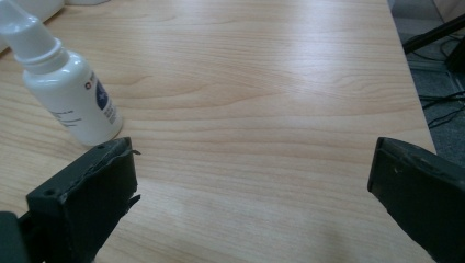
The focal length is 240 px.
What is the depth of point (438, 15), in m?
1.379
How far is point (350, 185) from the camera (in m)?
0.126
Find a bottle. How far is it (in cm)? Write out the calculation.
Position in the image: (61, 82)
Edges: (32, 93), (72, 53)
Size in the image = sqrt((72 - 32)^2 + (93 - 53)^2) = 57 px
Real size: about 2.8 cm
Depth = focal length * real size / size in the image = 240 * 2.8 / 57 = 11.8 cm
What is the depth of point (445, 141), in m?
0.879
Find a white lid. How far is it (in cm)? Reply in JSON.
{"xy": [41, 54], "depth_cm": 10.8}
